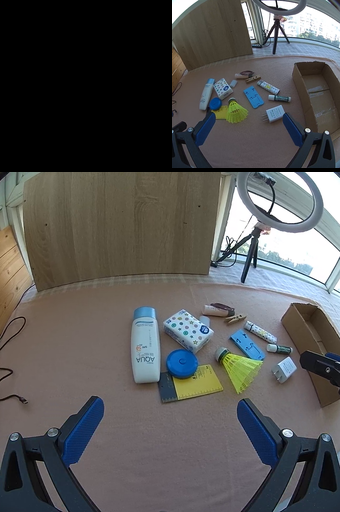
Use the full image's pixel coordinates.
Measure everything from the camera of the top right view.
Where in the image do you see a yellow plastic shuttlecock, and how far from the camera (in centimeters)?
(235, 111), 20.1 centimeters

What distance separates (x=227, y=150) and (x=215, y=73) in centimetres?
35.5

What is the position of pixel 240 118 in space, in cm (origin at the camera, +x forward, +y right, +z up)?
(21.1, -4.5, -9.9)

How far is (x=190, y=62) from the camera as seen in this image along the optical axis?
433mm

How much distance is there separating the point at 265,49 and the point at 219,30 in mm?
278

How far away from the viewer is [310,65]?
24.2cm

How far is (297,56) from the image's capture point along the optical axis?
35.8 centimetres

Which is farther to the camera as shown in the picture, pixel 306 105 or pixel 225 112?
pixel 225 112

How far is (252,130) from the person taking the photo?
0.195m

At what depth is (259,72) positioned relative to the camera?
0.324 meters

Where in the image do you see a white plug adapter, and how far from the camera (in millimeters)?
(275, 113), 194 millimeters

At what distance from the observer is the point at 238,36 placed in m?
0.353

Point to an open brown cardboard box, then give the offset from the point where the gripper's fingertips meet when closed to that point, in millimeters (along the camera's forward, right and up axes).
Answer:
(306,107), offset (51, 149, -14)

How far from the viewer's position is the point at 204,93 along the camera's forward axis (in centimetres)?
26.8

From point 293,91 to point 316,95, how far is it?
3.56 inches

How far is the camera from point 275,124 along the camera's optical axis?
197mm

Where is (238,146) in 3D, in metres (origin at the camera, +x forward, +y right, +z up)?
(0.168, -0.047, -0.175)

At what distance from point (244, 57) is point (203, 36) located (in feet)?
0.931

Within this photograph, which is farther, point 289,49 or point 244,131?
point 289,49

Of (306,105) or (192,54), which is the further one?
(192,54)
